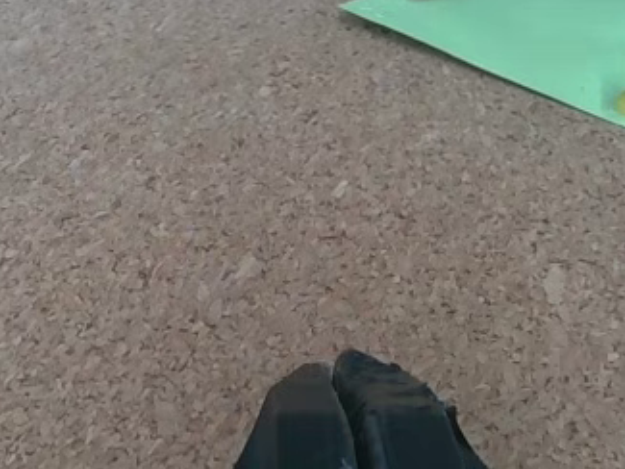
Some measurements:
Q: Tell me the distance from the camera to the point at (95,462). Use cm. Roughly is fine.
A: 10
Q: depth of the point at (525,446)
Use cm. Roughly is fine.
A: 10
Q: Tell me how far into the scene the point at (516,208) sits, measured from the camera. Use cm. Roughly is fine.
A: 14
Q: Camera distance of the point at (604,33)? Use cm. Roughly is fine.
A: 18
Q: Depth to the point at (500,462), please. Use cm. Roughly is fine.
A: 10
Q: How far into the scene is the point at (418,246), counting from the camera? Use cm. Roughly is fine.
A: 13
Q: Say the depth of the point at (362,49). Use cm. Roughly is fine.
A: 18
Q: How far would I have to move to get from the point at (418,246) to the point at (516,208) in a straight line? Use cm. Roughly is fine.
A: 2
